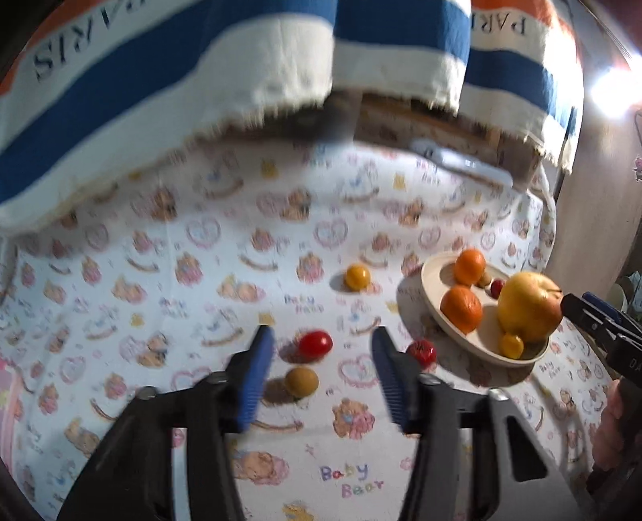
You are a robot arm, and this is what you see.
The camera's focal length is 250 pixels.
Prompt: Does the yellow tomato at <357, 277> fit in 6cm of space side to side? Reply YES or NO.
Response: YES.

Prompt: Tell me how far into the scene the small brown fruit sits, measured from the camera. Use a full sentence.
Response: In camera coordinates, the small brown fruit has a depth of 15.2cm.

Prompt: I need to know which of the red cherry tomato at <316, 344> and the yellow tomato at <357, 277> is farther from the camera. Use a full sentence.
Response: Of the red cherry tomato at <316, 344> and the yellow tomato at <357, 277>, the more distant from the viewpoint is the yellow tomato.

